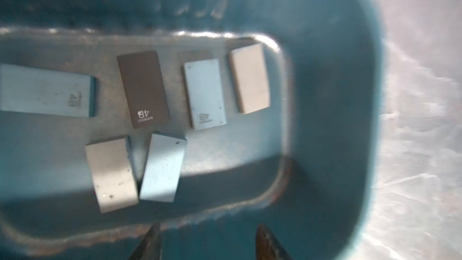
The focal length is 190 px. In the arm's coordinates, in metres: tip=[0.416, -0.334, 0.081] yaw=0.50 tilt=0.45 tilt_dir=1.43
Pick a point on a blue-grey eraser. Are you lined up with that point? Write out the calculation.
Blue-grey eraser: at (35, 90)
Going straight down, the gripper lands at: (191, 187)
Gap right in the image ≈ -0.090 m
Gap up in the image ≈ 0.069 m
Image right, in the arm's axes = (cos(yaw), sin(yaw)) = (cos(0.50), sin(0.50)) = (0.878, 0.479)
Image up, in the arm's axes = (-sin(yaw), cos(yaw)) = (-0.479, 0.878)
Move = gap right × image right + gap up × image up = -0.090 × (0.878, 0.479) + 0.069 × (-0.479, 0.878) = (-0.112, 0.017) m
Target = tip + move = (0.416, -0.334) + (-0.112, 0.017) = (0.304, -0.317) m
Length of the move = √((-0.112)² + 0.017²) = 0.113 m
Lined up (within 0.02 m)? 0.113 ≥ 0.02, so no
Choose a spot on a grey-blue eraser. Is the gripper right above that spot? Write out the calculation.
Grey-blue eraser: at (202, 72)
Going straight down, the gripper lands at: (191, 187)
Gap right in the image ≈ 0.007 m
Gap up in the image ≈ 0.082 m
Image right, in the arm's axes = (cos(yaw), sin(yaw)) = (cos(0.50), sin(0.50)) = (0.878, 0.479)
Image up, in the arm's axes = (-sin(yaw), cos(yaw)) = (-0.479, 0.878)
Move = gap right × image right + gap up × image up = 0.007 × (0.878, 0.479) + 0.082 × (-0.479, 0.878) = (-0.033, 0.075) m
Target = tip + move = (0.416, -0.334) + (-0.033, 0.075) = (0.383, -0.259) m
Length of the move = √((-0.033)² + 0.075²) = 0.082 m
Lined up (within 0.02 m)? 0.082 ≥ 0.02, so no
